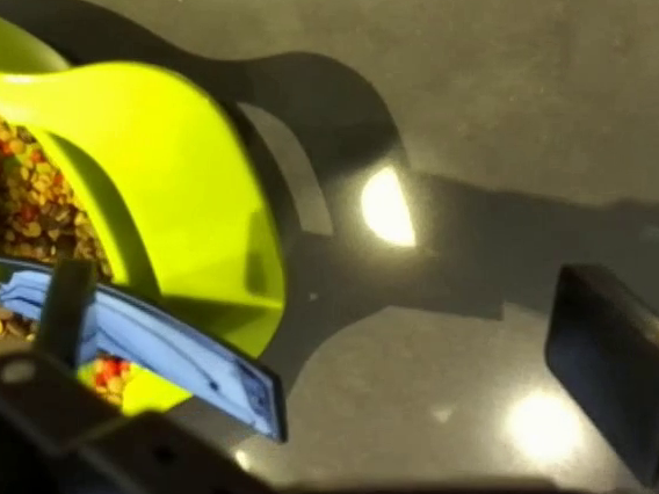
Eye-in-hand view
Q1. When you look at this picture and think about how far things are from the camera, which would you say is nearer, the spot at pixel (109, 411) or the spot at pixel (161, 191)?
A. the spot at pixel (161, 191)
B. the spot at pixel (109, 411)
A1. B.

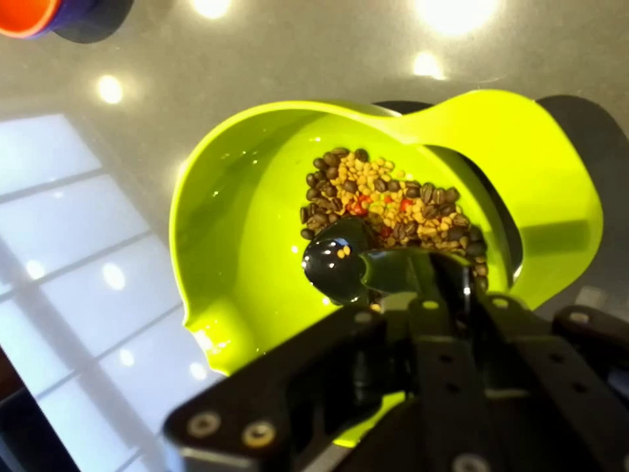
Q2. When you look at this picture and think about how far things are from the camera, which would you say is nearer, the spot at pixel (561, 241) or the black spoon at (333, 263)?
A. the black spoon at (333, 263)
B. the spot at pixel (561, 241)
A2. B.

